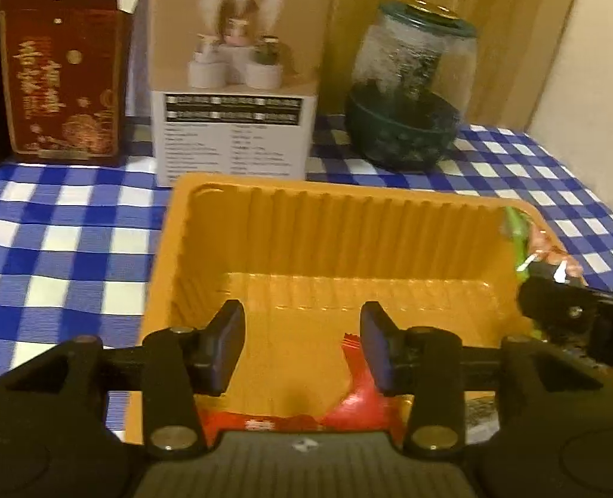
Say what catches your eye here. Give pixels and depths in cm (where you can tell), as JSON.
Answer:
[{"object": "red snack packet", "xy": [358, 400]}, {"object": "green glass jar", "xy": [406, 87]}, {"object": "white product box", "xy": [235, 76], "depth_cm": 32.0}, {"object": "dark red box", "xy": [62, 76], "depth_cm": 31.3}, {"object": "orange plastic tray", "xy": [333, 235], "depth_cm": 31.3}]

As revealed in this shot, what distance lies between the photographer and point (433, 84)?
0.39 m

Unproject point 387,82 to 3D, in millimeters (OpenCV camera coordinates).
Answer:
(77, -156, 394)

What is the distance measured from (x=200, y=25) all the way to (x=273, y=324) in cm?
21.8

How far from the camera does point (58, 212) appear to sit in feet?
1.07

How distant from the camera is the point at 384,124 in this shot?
41.6 centimetres

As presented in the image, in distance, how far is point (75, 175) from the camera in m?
0.36

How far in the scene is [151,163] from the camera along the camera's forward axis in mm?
405

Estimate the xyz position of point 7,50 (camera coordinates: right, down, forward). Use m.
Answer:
(-0.252, -0.159, 0.282)

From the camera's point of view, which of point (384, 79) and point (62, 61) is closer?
point (62, 61)

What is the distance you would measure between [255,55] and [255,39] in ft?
0.04

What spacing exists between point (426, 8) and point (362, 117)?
0.426ft

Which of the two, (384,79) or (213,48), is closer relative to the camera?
(213,48)

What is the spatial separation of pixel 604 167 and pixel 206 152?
19.96 inches

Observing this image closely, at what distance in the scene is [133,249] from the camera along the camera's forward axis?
317 millimetres

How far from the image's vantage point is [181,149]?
35.7 cm

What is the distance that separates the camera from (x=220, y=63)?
310 mm

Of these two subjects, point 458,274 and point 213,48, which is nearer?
point 213,48
